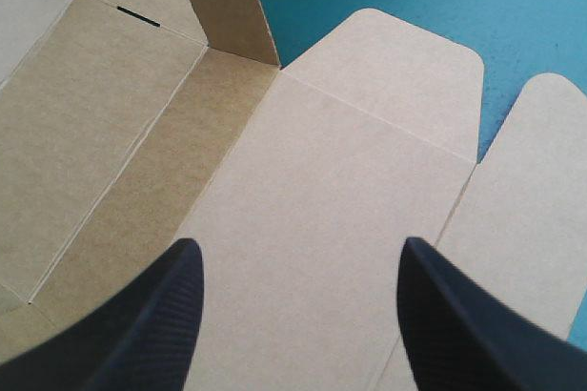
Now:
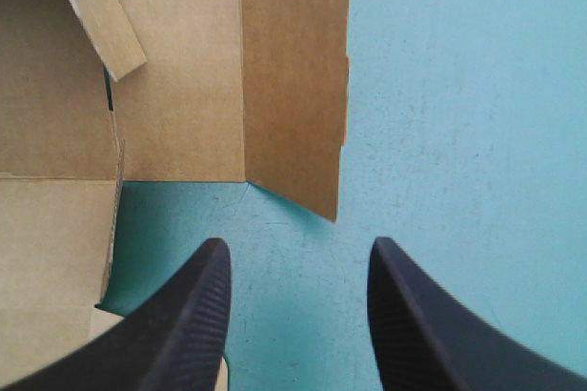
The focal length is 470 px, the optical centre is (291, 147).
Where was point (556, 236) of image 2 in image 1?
out of view
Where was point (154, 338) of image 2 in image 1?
on the gripper
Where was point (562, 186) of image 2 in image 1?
out of view
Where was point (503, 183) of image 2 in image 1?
out of view
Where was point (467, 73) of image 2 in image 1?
out of view
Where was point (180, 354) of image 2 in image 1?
on the gripper
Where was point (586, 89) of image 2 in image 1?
out of view
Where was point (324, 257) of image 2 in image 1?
hidden
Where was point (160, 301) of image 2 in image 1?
on the gripper
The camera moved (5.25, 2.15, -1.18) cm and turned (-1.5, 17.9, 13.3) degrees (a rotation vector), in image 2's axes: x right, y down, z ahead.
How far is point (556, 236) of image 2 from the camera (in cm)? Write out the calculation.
In image 1: out of view, so can't triangulate
Depth by eye ≈ 38.9 cm
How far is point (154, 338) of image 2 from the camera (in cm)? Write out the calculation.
In image 1: it moves with the camera, so can't triangulate
Depth by eye ≈ 7.6 cm
